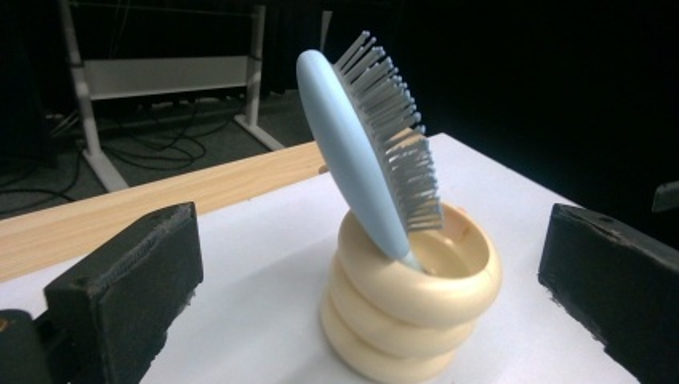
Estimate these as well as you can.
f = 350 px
Prompt: is pixel (128, 93) nearer to camera compared to pixel (462, 95)
Yes or no?
Response: No.

Prompt: Please compute the straight-line distance between pixel (164, 23) and pixel (308, 178). Reply in plain English.
Response: Roughly 134.4 cm.

Prompt: Tell me: pixel (103, 47) or pixel (498, 176), which is nearer the camera? Reply in plain English.
Response: Pixel (498, 176) is closest.

Prompt: Pixel (29, 34) vs pixel (164, 23): is the first one farther from the camera? Yes or no?
Response: No.

Prompt: What is the depth value of pixel (308, 178)? Reply in plain English.
Response: It's roughly 45.0 cm from the lens.

Prompt: For the log: distance between pixel (128, 93) and pixel (462, 95)? Reply in plain English.
Response: About 128.5 cm.

